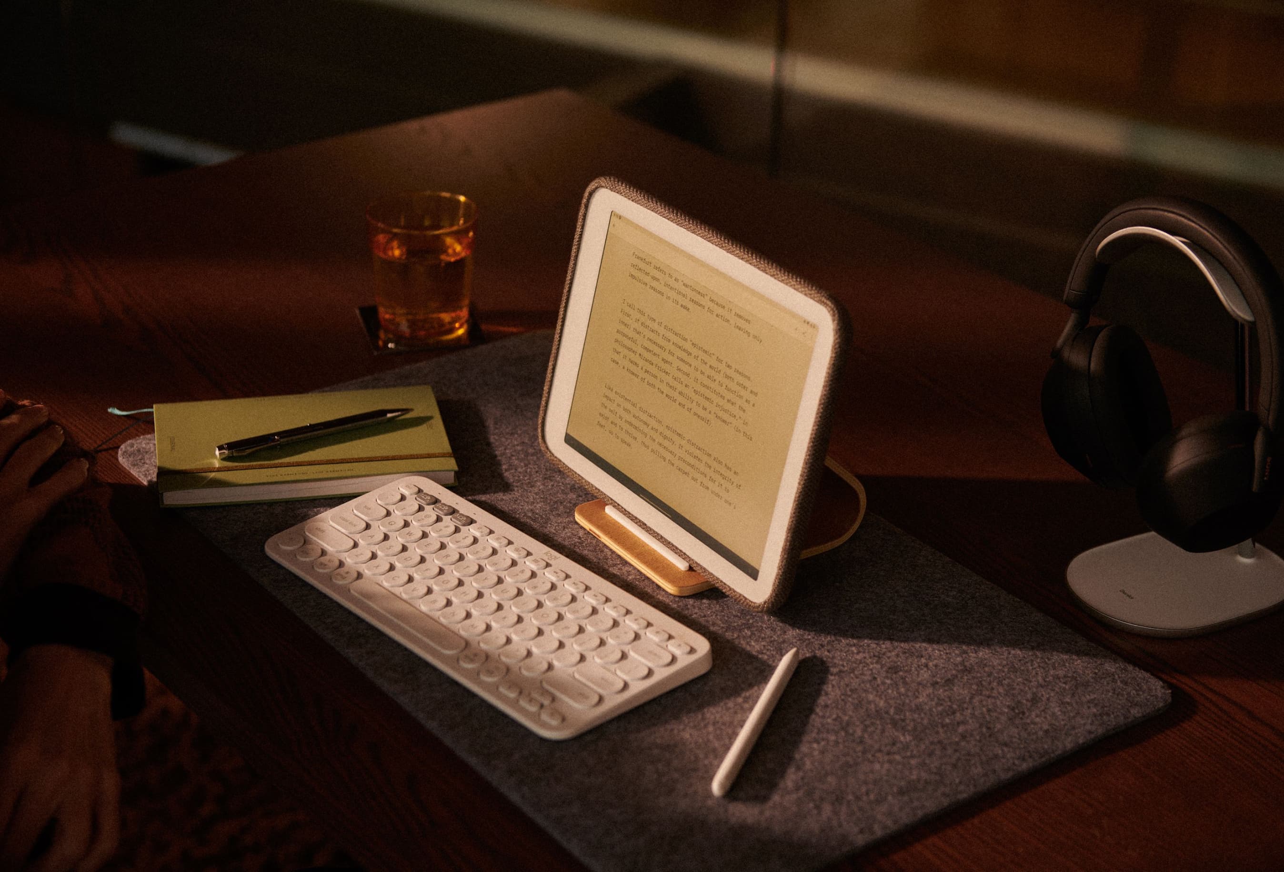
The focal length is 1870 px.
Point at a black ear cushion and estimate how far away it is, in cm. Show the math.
Location: (1104, 404)
Edges: (1099, 326), (1109, 486)
Size in pixels = √((1109 - 1099)² + (486 - 326)²) = 160 px
Real size ≈ 10.3 cm
Distance from the camera = focal length × real size / size in pixels = 1870 × 10.3 / 160 = 120.4 cm
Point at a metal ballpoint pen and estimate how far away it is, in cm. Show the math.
Location: (307, 432)
Edges: (215, 453), (412, 409)
Size in pixels = √((412 - 215)² + (453 - 409)²) = 202 px
Real size ≈ 14.0 cm
Distance from the camera = focal length × real size / size in pixels = 1870 × 14.0 / 202 = 129.6 cm
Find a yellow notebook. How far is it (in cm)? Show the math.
Location: (305, 457)
Edges: (158, 457), (446, 439)
Size in pixels = √((446 - 158)² + (457 - 439)²) = 289 px
Real size ≈ 19.8 cm
Distance from the camera = focal length × real size / size in pixels = 1870 × 19.8 / 289 = 128.1 cm
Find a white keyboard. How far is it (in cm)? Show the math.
Location: (492, 607)
Edges: (295, 526), (677, 684)
Size in pixels = √((677 - 295)² + (684 - 526)²) = 413 px
Real size ≈ 25.0 cm
Distance from the camera = focal length × real size / size in pixels = 1870 × 25.0 / 413 = 113.2 cm
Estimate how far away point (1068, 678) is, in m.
1.122
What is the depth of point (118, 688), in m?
1.125
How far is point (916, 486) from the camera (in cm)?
132.1
